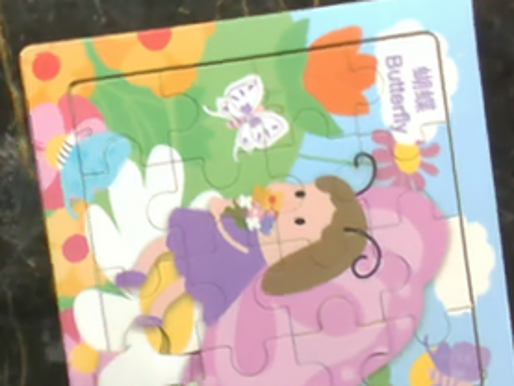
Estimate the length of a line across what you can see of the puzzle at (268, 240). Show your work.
Actual size ≈ 14.8 cm
Edges: (53, 269), (497, 210)
Apparent size = √((497 - 53)² + (269 - 210)²) = 448 px
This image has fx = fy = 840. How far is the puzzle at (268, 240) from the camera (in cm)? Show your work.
Depth = focal length · actual size / apparent size = 840 · 14.8 / 448 = 27.8 cm
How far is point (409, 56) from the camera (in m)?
0.28
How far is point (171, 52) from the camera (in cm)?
26.8
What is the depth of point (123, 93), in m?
0.27
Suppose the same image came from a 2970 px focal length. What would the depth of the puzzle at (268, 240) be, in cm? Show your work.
Depth = focal length · actual size / apparent size = 2970 · 14.8 / 448 = 98.1 cm
